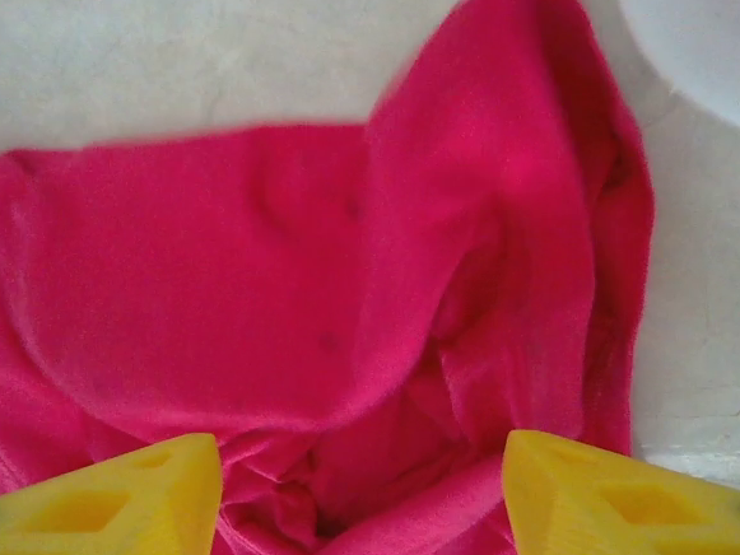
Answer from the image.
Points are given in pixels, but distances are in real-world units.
The distance from the spot at 489,101 to the spot at 163,399 is 21.2 centimeters.
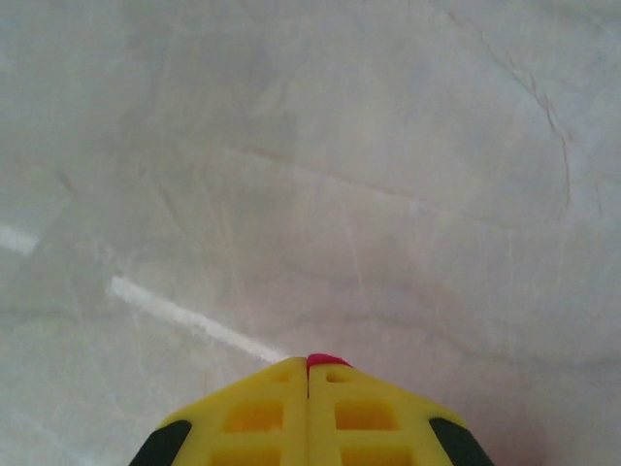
The distance from the spot at 42,157 to the spot at 50,98 is 1.4 centimeters.
